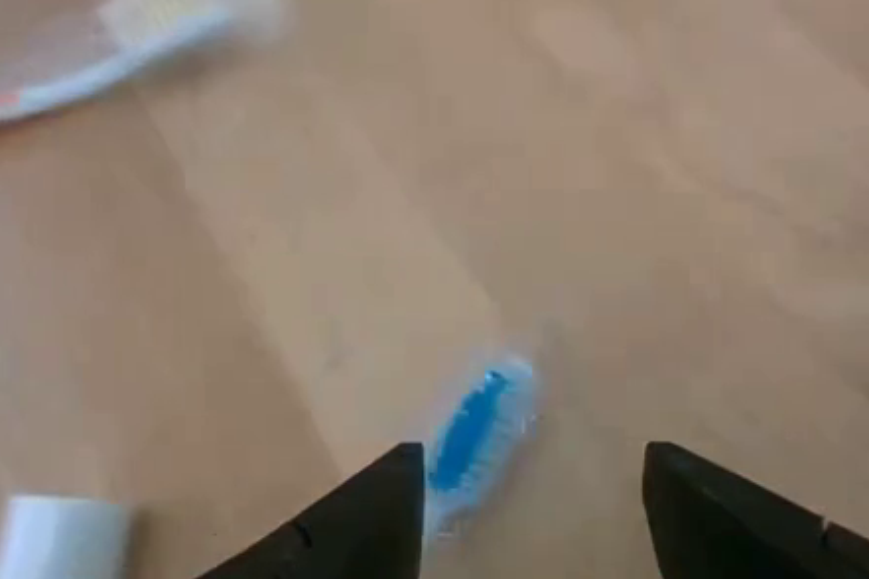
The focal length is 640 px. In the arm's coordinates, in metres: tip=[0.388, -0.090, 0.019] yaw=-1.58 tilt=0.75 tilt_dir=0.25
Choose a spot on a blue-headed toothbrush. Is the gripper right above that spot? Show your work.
Blue-headed toothbrush: pixel (469, 430)
Spot straight below the gripper: (545, 482)
Offset right in the image ≈ -0.014 m
Offset up in the image ≈ 0.010 m
Image right, in the arm's axes = (cos(yaw), sin(yaw)) = (cos(-1.58), sin(-1.58)) = (-0.009, -1.000)
Image up, in the arm's axes = (-sin(yaw), cos(yaw)) = (1.000, -0.009)
Move = offset right × image right + offset up × image up = -0.014 × (-0.009, -1.000) + 0.010 × (1.000, -0.009) = (0.010, 0.014) m
Target = tip + move = (0.388, -0.090) + (0.010, 0.014) = (0.398, -0.076) m
Length of the move = √(0.010² + 0.014²) = 0.017 m
Lined up (within 0.02 m)? 0.017 < 0.02, so yes
